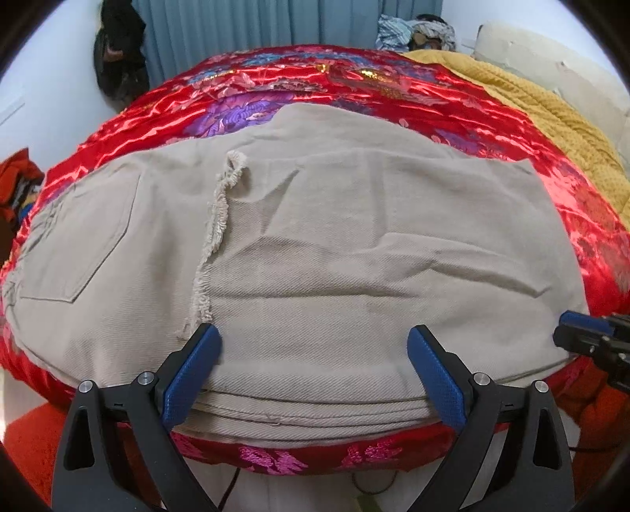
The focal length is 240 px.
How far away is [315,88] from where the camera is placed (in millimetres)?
355

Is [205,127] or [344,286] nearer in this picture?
[344,286]

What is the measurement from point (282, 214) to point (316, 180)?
3.7cm

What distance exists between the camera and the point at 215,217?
147 mm

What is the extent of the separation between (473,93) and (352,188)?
733mm

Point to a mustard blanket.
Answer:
(551,110)

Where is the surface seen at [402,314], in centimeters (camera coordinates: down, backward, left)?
(2.6, -11.2, -4.4)

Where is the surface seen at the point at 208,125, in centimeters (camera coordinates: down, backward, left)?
(-18.0, -26.4, 13.8)

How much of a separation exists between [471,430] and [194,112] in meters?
0.435

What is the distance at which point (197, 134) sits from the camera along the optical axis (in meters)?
0.253

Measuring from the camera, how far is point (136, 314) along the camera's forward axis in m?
0.100

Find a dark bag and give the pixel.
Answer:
(117,59)

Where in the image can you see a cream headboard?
[551, 63]

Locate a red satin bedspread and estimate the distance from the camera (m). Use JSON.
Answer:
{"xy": [393, 91], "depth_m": 0.379}

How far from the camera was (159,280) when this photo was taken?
0.115m

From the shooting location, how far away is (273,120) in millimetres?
211

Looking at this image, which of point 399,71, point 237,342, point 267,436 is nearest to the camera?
point 267,436

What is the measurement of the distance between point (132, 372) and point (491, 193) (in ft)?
0.887

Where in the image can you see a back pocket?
(75,236)

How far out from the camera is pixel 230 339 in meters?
0.101

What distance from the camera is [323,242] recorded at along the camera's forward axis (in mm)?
136

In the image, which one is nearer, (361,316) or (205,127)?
(361,316)

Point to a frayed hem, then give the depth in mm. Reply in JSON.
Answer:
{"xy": [214, 220], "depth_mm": 146}
